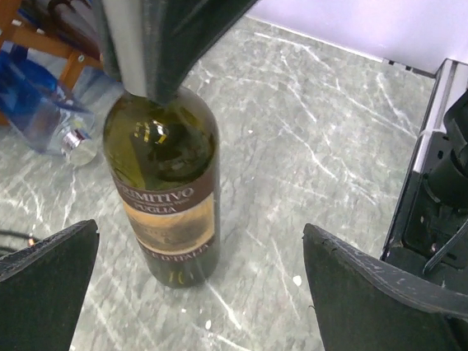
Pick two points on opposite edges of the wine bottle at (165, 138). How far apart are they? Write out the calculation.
True size ≈ 6.9 cm
Opposite edges: (103, 140), (217, 138)
Size in the image = √((217 - 103)² + (140 - 138)²) = 114 px
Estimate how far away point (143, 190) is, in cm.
21.6
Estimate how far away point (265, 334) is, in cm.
35.4
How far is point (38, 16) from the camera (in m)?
0.401
